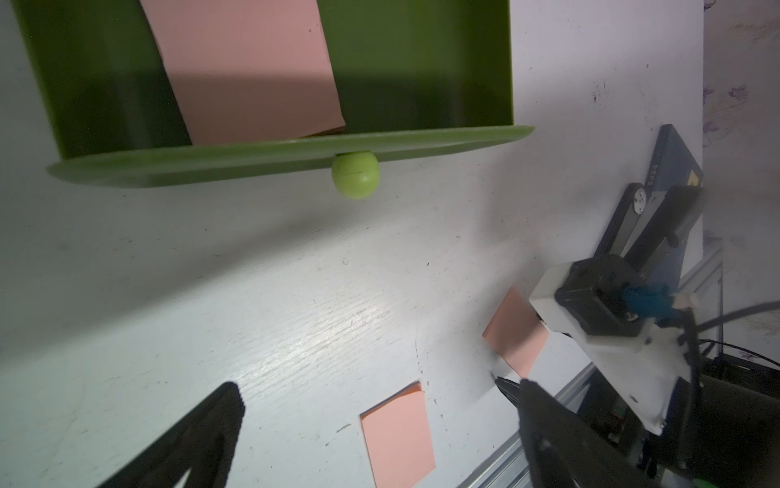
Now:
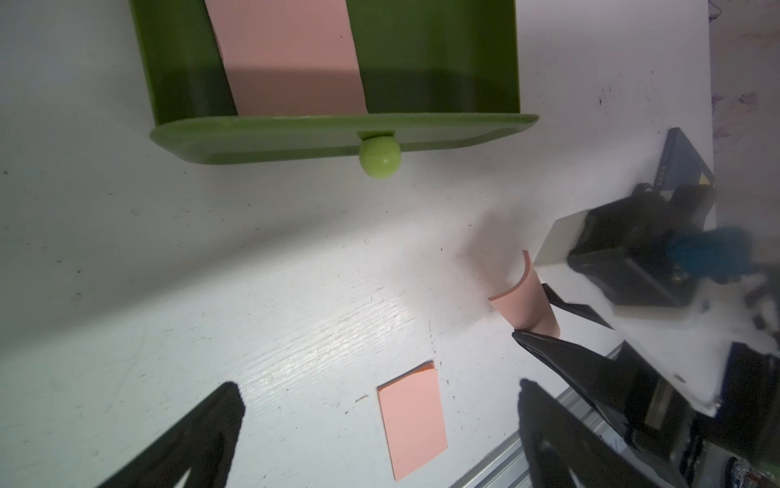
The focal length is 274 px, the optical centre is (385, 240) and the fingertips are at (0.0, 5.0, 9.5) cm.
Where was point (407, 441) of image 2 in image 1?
[393, 466]
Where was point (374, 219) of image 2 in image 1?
[353, 236]
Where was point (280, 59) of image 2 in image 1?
[236, 62]
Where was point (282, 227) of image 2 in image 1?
[247, 251]
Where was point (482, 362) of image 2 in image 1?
[471, 378]
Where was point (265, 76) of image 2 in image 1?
[218, 82]
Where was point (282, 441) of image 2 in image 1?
[255, 482]
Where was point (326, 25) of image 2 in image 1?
[291, 22]
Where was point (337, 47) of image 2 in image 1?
[305, 48]
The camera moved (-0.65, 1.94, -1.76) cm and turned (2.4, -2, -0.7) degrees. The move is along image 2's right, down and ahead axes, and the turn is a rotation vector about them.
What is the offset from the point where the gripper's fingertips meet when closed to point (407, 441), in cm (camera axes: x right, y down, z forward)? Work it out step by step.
In image 1: (393, 466)
Lens distortion: small
With the camera's turn undone = (393, 466) rotated by (-2.4, 2, 0.7) degrees = (400, 486)
Shift in y = 486 − 441 = 45 px
Pixels from centre = 486 − 240 = 246 px
Depth = (focal length × move down − pixels from centre × move ahead) ÷ shift = (274 × 1.94 − 246 × (-1.76)) ÷ 45 = (531.56 − (-432.96)) ÷ 45 = 964.52 ÷ 45 = 21.4 cm
Right of the camera ≈ 1.7 cm
Down from the camera ≈ 14.7 cm
From the fingertips = (right, down, depth) − fingertips = (1.7, 14.7, 21.4) − (0.0, 5.0, 9.5) = (1.7, 9.7, 11.9) cm
Between the fingers? no
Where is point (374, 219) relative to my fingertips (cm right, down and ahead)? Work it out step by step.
In image 1: (353, 236)
Lens distortion: small
With the camera's turn undone = (353, 236) rotated by (-2.4, 2, 0.7) degrees = (363, 247)
Shift in y = 247 − 219 = 28 px
Pixels from centre = 247 − 240 = 7 px
Depth = (focal length × move down − pixels from centre × move ahead) ÷ shift = (274 × 1.94 − 7 × (-1.76)) ÷ 28 = (531.56 − (-12.32)) ÷ 28 = 543.88 ÷ 28 = 19.4 cm
Right of the camera = (x − centre x) × depth ÷ focal length = (374 − 385) × 19.4 ÷ 274 = -0.8 cm
Down from the camera = (y − centre y) × depth ÷ focal length = (219 − 240) × 19.4 ÷ 274 = -1.5 cm
From the fingertips = (right, down, depth) − fingertips = (-0.8, -1.5, 19.4) − (0.0, 5.0, 9.5) = (-0.8, -6.5, 9.9) cm
Between the fingers? no
